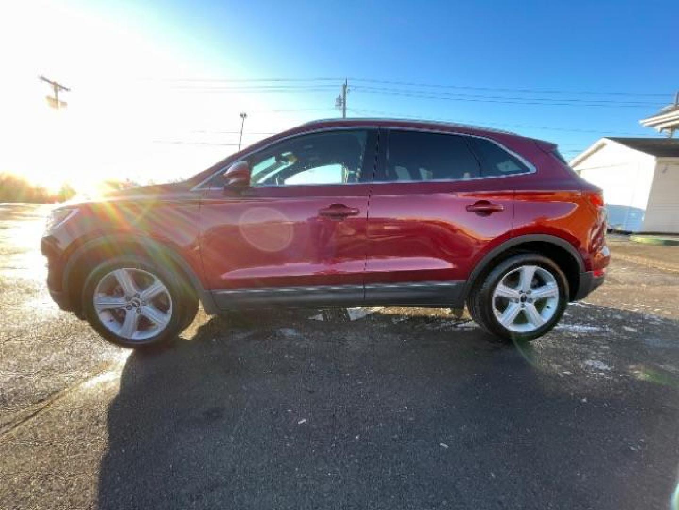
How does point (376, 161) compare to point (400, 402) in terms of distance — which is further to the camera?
point (376, 161)

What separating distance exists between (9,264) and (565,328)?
7805mm

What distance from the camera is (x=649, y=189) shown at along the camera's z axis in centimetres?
1573

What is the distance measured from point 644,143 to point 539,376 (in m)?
21.7

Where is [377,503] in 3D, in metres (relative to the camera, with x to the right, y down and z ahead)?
(0.17, 1.09, 1.56)

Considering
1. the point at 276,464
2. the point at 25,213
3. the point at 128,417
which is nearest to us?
the point at 276,464

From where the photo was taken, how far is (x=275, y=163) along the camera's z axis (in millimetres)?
2932

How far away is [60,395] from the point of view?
2.30 metres

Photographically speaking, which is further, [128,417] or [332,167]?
[332,167]

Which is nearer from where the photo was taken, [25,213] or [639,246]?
[639,246]

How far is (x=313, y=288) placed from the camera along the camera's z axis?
285cm

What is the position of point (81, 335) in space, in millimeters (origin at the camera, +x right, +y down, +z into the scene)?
(-2329, 725, 3186)

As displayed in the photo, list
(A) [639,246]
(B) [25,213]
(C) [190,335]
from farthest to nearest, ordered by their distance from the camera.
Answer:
(B) [25,213], (A) [639,246], (C) [190,335]

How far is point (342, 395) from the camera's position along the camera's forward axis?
2.36m

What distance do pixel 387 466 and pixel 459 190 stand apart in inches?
79.6

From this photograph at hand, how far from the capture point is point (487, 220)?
285 centimetres

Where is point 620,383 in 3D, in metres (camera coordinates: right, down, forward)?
(2.03, 0.93, 2.55)

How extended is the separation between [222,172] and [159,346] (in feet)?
5.11

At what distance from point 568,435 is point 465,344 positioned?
1.17 m

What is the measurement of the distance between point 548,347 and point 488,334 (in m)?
0.49

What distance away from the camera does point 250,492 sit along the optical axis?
160cm

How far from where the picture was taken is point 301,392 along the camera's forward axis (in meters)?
2.39

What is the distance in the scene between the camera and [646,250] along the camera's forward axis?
365 inches
